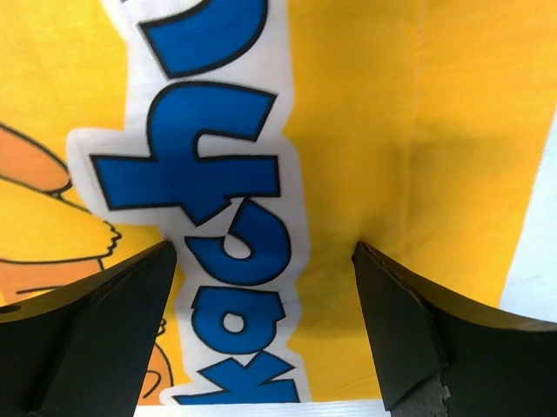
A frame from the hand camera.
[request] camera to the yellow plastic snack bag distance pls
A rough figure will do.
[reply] 12cm.
